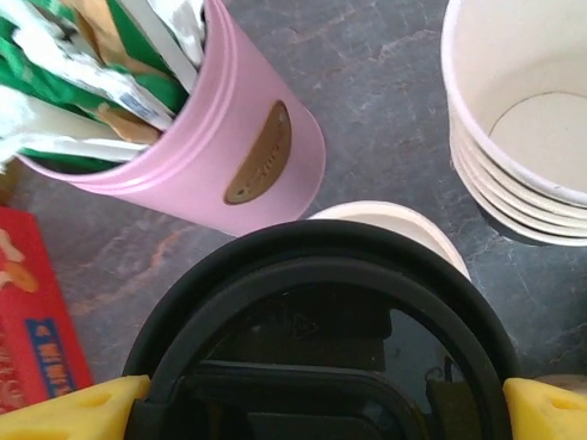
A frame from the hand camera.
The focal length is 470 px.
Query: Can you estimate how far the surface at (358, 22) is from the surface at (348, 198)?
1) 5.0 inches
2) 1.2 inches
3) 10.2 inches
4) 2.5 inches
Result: 1)
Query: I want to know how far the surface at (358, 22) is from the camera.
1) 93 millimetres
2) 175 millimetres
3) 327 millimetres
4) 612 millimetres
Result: 3)
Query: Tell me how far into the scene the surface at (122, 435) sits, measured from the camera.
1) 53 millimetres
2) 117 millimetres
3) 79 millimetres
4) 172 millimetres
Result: 3)
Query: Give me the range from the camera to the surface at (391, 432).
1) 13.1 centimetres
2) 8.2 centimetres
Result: 2)
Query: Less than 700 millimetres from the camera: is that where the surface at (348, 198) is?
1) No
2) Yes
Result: 2)
